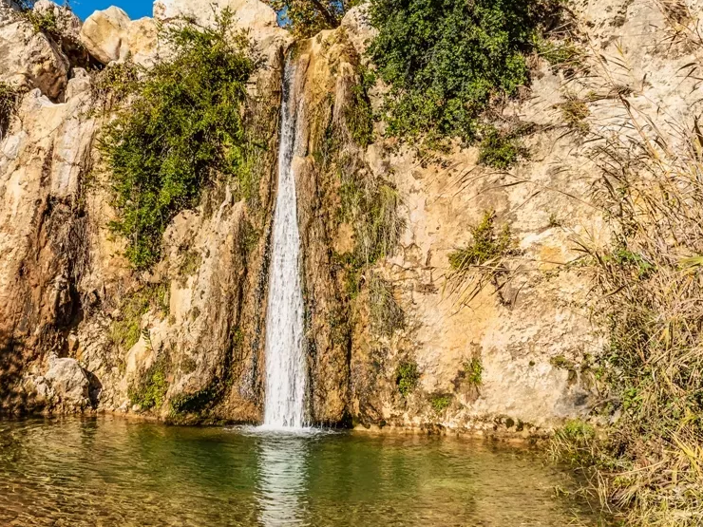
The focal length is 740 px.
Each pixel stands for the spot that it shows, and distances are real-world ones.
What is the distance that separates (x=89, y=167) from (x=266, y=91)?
14.2 ft

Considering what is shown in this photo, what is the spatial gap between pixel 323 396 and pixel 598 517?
675 cm

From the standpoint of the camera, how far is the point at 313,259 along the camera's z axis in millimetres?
14324

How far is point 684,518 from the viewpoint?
18.5 feet

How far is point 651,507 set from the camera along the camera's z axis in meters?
6.64

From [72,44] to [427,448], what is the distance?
630 inches

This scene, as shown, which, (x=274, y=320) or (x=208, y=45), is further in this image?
(x=208, y=45)

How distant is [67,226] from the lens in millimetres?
15687

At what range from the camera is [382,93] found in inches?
634

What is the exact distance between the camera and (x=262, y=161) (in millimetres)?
15118

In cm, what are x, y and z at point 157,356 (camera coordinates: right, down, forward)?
(-386, 185, 1443)

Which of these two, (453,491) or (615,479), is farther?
(453,491)

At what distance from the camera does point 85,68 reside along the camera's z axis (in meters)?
20.6

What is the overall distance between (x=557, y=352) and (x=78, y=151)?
11.0 metres

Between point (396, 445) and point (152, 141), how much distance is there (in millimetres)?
8619

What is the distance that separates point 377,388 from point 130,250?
6012 mm

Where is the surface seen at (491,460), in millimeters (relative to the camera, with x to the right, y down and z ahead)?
(2015, 2857, 10977)

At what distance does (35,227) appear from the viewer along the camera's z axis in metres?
15.3

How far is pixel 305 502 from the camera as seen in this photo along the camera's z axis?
27.1 ft

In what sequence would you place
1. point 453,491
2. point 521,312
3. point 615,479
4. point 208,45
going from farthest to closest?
point 208,45 > point 521,312 > point 453,491 > point 615,479

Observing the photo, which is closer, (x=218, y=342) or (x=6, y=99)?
(x=218, y=342)

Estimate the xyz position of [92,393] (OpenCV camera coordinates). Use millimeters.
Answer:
(-5316, 2677, 14780)

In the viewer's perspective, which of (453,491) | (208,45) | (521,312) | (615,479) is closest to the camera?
(615,479)
